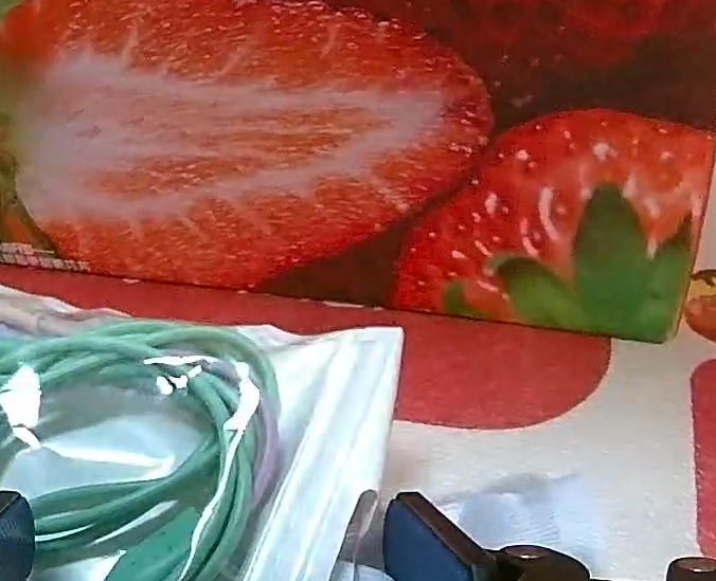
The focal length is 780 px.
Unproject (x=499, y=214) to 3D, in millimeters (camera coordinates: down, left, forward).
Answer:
(-21, -39, 215)

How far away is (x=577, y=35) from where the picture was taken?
0.18m

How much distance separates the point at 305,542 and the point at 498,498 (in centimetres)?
7.2

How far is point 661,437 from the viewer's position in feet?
0.65

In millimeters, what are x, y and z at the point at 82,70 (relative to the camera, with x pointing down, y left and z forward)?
(-66, 79, 217)

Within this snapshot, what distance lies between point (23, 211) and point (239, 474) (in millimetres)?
164

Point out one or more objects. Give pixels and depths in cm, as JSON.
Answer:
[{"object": "red strawberry-printed box", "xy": [300, 117], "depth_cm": 21.2}]

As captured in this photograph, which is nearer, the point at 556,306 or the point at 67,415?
the point at 67,415

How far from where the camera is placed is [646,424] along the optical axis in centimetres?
20.2

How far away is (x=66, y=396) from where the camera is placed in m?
0.16

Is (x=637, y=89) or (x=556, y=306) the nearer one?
(x=637, y=89)

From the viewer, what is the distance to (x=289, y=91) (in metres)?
0.21

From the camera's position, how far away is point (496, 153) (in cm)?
20.5

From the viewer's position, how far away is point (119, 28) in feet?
0.68

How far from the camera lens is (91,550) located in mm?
132

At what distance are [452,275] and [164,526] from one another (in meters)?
0.12

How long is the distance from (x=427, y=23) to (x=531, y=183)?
0.166 ft

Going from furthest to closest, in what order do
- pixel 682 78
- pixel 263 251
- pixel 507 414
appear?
pixel 263 251 → pixel 507 414 → pixel 682 78
